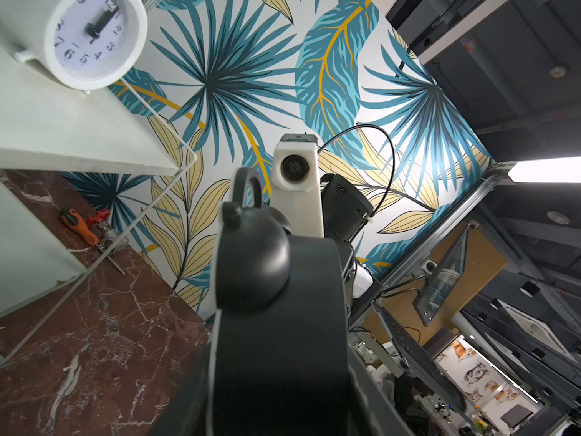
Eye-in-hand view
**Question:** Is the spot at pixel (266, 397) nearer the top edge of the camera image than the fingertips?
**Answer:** No

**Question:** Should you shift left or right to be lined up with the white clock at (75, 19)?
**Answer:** Left

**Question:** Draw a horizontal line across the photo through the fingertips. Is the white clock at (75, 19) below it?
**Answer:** No

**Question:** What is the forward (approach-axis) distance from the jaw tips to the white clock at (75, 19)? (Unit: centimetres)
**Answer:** Approx. 16.1 cm

